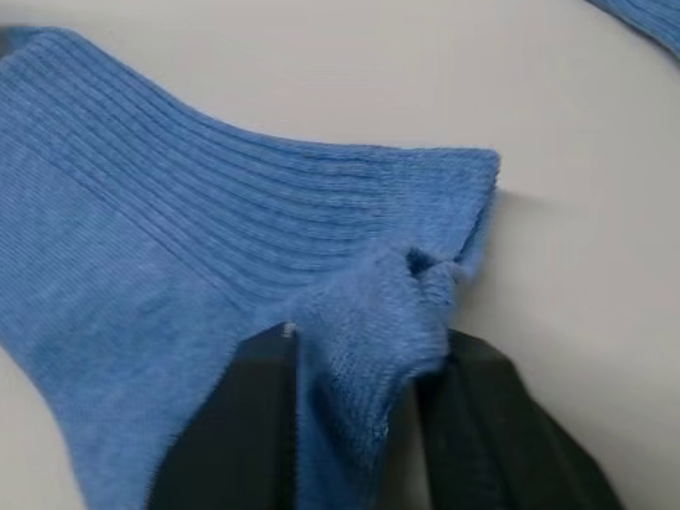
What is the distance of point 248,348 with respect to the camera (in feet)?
0.263

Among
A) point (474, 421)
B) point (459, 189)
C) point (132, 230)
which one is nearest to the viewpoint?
point (474, 421)

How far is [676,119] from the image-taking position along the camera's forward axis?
5.05 inches

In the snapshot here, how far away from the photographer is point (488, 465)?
0.064 m

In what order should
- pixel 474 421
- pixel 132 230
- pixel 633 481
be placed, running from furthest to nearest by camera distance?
pixel 132 230
pixel 633 481
pixel 474 421

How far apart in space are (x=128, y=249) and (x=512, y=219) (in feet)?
0.280

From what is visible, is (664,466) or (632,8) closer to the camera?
(664,466)

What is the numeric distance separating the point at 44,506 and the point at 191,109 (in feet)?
0.324

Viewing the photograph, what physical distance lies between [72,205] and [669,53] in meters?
0.149

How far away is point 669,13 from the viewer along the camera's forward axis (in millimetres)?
140

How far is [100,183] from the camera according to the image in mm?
144

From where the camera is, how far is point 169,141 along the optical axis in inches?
5.74

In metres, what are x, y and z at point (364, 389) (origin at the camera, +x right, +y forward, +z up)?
(0.003, 0.084, -0.020)

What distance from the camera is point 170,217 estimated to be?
13.4cm

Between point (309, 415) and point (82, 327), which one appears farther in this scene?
point (82, 327)

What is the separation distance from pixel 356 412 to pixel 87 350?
2.51 inches

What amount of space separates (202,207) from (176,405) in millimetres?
49

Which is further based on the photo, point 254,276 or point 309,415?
point 254,276

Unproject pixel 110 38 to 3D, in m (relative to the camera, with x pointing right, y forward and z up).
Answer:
(-0.074, 0.183, 0.070)

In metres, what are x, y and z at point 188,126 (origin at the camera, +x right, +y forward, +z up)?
(-0.039, 0.146, 0.033)

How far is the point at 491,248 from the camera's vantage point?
11.4cm

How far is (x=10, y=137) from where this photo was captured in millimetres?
157

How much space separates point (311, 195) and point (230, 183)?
0.022 metres
